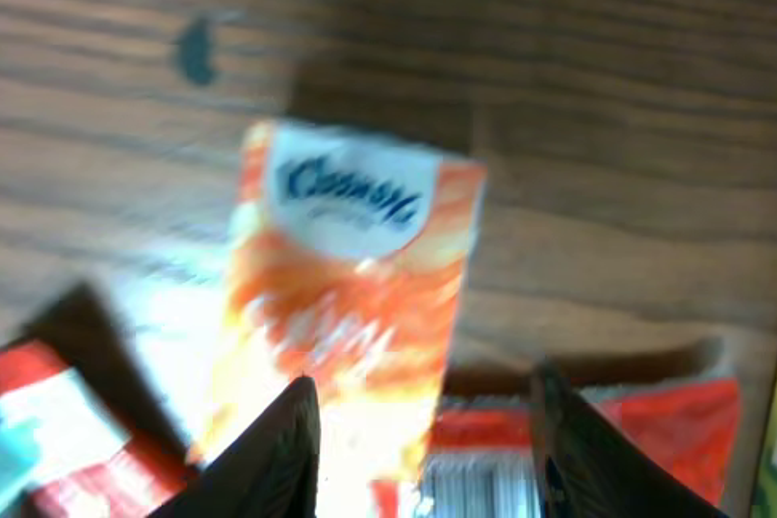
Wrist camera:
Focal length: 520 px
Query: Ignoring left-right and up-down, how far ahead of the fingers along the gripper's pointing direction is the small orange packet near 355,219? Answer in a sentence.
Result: The along-axis distance from the fingertips to the small orange packet near 355,219 works out to 3.1 cm.
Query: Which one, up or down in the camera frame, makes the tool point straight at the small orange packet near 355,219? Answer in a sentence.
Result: Aiming the end effector at the small orange packet near 355,219 requires, in the camera image, a move up.
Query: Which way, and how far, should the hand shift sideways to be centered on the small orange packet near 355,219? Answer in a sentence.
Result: Taken left-right from the claw, the small orange packet near 355,219 is located 1.2 cm to the left.
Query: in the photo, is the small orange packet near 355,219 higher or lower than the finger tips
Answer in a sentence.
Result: The small orange packet near 355,219 is higher in the photo.
